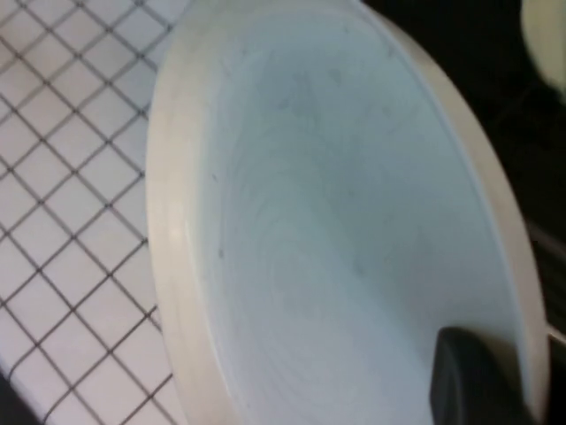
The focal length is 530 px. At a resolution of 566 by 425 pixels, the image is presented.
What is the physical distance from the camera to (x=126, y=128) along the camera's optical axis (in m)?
0.508

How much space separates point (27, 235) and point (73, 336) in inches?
4.29

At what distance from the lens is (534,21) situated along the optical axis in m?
0.342

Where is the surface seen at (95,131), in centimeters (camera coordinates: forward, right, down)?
(51.4, -17.3, -8.3)

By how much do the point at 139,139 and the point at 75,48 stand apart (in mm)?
129

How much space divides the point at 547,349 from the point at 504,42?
38.7cm

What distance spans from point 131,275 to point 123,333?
1.94 inches

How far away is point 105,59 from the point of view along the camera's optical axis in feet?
1.746

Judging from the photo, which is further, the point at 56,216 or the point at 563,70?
the point at 56,216

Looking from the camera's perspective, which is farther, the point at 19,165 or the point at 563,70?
the point at 19,165

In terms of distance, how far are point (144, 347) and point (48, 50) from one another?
0.322m

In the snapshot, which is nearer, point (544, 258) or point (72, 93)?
point (544, 258)

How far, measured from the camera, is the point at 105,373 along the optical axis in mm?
451

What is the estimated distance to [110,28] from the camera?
542 millimetres

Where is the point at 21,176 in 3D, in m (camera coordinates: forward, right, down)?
(0.517, -0.244, -0.040)

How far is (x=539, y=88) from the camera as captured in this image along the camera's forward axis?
413 millimetres

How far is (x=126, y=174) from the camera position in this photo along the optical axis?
0.496 metres

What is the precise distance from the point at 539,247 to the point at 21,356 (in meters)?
0.431

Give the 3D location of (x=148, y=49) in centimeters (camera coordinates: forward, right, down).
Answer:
(52.7, -12.5, -16.6)

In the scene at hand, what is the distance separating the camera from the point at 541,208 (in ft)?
1.305

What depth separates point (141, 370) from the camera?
0.445 m
